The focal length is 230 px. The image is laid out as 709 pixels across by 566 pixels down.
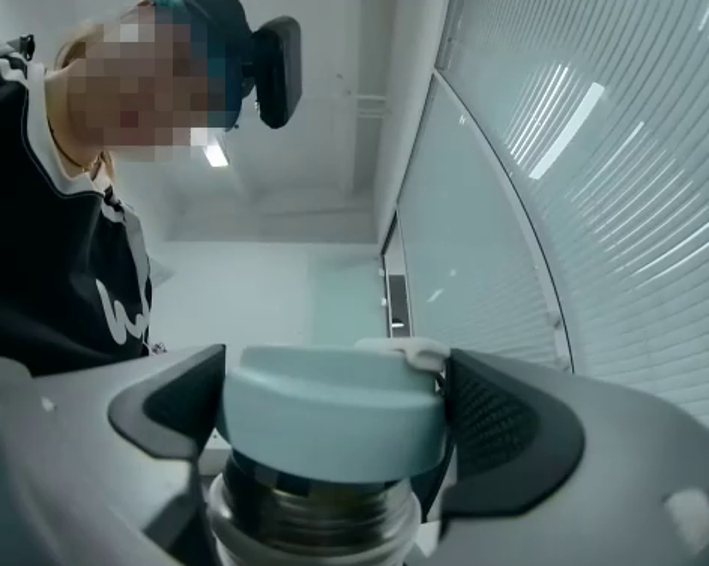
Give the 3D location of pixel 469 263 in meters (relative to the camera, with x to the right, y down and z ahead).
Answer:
(0.452, -0.066, 0.852)

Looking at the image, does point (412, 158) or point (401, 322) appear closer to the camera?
point (412, 158)

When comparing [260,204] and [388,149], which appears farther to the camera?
[260,204]

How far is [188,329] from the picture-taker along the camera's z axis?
2.403 meters

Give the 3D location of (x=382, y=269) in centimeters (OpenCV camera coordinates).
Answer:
(34.2, -16.2, 278.5)

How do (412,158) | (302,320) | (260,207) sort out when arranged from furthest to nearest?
(260,207) → (302,320) → (412,158)

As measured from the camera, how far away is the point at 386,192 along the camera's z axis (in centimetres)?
223.3

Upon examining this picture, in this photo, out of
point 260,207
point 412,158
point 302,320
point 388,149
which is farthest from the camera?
point 260,207

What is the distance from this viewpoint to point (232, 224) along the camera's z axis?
9.668 ft

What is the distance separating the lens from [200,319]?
245.8cm

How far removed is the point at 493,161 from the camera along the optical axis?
2.004 ft

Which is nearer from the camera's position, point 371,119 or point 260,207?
point 371,119

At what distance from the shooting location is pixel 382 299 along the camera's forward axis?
2653mm

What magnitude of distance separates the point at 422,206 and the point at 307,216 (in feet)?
6.836

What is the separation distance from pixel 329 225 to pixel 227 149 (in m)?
1.728

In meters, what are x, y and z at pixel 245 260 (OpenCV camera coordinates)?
(-1.416, -0.263, 2.754)

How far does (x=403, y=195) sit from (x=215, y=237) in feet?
8.674

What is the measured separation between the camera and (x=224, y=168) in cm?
258.5

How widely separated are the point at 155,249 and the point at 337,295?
9.398ft

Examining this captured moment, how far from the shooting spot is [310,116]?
208.7 centimetres

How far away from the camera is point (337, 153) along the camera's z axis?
2616 mm

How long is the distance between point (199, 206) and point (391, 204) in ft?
10.099

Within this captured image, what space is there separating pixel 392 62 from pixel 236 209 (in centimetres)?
284.3
